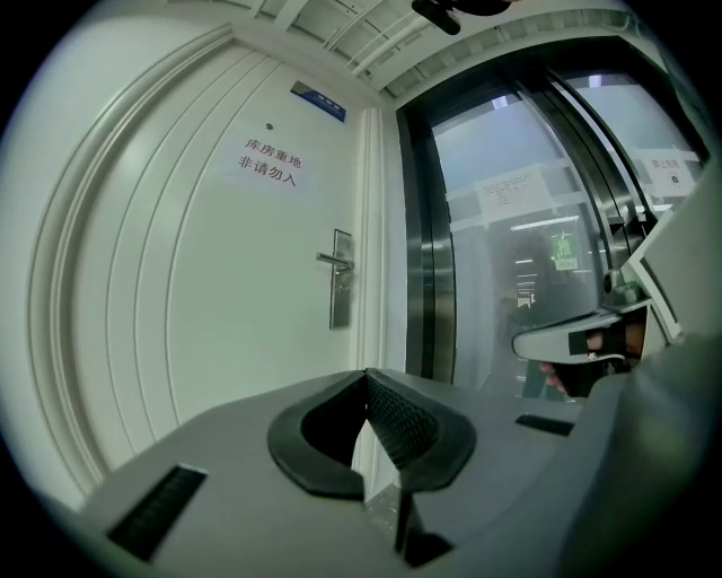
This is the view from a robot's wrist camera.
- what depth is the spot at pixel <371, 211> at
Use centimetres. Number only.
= 63.9
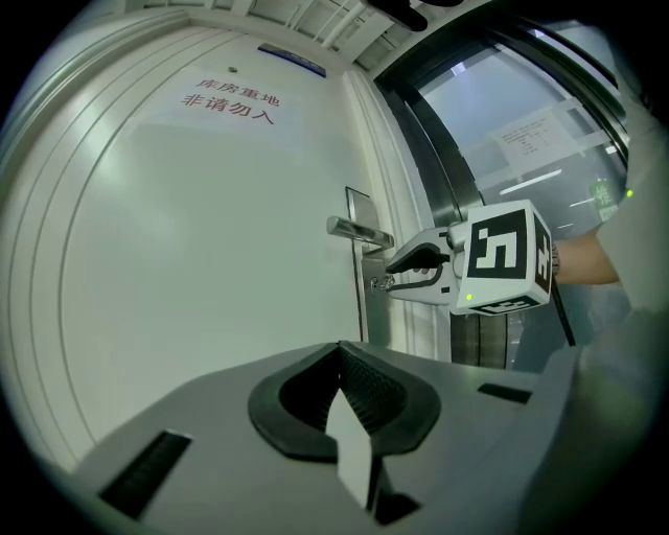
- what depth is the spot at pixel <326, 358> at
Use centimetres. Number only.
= 8.8
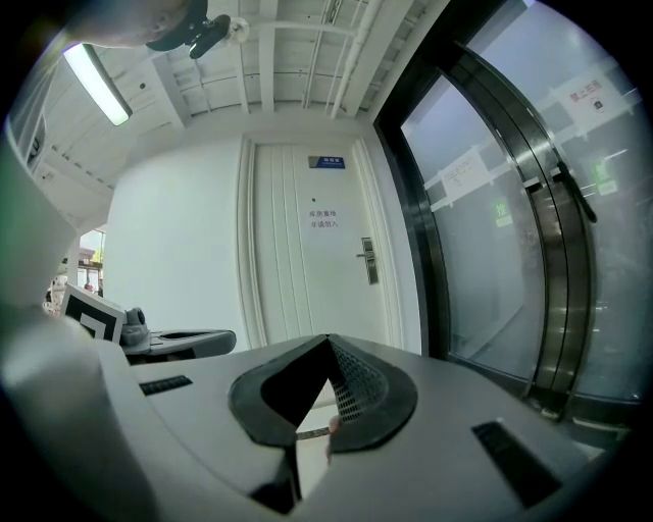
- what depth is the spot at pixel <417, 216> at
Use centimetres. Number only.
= 108.6
